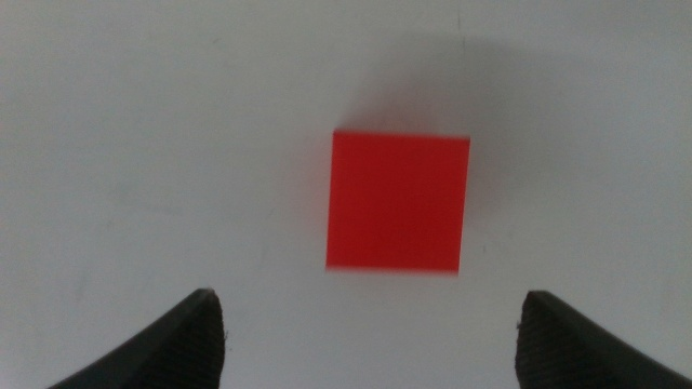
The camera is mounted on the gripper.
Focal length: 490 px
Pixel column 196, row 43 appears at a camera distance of 21 centimeters.
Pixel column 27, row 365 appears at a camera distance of 23 centimeters.
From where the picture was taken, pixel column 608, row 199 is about 23 centimeters away.
